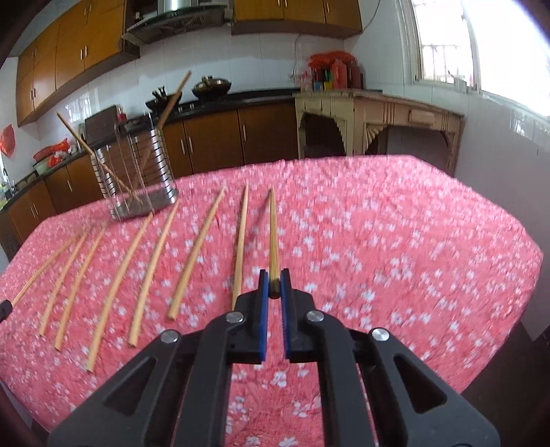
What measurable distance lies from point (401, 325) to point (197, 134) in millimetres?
1475

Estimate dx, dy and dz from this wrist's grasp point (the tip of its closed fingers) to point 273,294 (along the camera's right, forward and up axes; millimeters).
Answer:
(-1, -12, -4)

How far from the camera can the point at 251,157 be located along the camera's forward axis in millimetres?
1468

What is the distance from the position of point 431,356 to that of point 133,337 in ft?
0.806

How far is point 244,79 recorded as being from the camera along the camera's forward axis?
62.51 inches

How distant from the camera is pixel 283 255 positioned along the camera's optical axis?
8.68 inches

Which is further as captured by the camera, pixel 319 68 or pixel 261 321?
pixel 319 68

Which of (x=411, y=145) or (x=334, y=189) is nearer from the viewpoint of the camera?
(x=334, y=189)

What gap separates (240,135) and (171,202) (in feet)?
3.851

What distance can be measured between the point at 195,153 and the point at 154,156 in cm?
118.6

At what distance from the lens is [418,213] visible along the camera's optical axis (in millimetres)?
268

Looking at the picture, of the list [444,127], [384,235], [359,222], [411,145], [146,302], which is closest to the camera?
[146,302]

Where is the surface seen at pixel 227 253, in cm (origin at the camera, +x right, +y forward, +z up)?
(-5.2, 22.9, -3.2)

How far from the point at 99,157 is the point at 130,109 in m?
1.850

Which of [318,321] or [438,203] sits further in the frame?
[438,203]

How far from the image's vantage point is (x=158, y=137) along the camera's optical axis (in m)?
0.279

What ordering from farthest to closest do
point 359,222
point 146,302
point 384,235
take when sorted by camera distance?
point 359,222 > point 384,235 > point 146,302

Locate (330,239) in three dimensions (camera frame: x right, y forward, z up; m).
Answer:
(0.064, 0.236, -0.017)

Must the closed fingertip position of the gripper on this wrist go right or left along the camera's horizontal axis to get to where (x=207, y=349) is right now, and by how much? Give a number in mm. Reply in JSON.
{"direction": "left", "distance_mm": 24}

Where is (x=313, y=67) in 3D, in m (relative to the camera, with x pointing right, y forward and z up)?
(0.360, 1.535, 1.452)

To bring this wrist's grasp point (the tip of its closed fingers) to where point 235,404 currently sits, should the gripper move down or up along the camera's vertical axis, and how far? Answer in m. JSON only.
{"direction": "down", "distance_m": 0.083}

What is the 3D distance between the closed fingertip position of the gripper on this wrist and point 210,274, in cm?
9.8

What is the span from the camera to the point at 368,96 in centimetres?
60.6

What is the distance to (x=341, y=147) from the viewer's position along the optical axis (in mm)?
1197

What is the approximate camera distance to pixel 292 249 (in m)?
0.226

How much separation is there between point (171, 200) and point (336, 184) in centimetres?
29.3

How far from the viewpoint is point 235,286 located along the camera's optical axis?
0.605 ft
